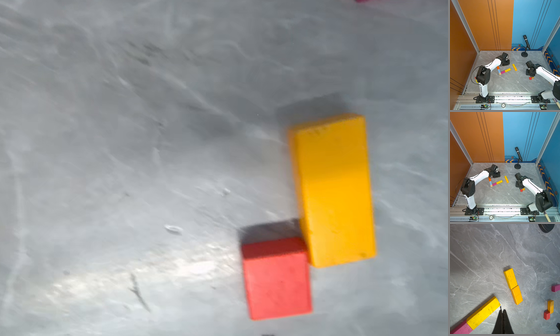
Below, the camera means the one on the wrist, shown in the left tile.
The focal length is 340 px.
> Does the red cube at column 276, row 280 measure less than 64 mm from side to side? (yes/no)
yes
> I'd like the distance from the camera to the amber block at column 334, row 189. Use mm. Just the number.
145
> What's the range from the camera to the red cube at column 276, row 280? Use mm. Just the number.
156
